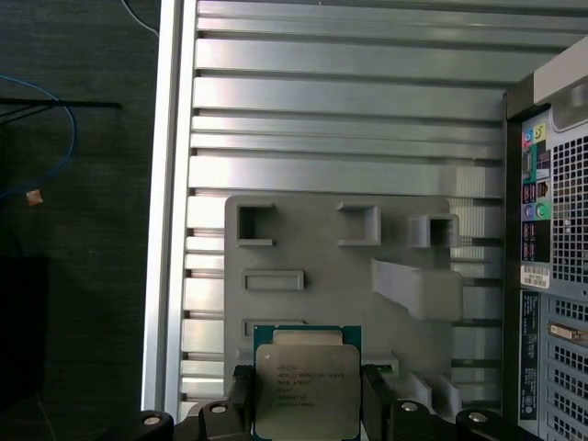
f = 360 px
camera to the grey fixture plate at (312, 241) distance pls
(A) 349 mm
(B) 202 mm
A

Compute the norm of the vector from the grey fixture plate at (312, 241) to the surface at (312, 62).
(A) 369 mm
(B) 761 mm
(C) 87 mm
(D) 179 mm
D

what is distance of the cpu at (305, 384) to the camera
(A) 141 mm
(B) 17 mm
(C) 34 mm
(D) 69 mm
A

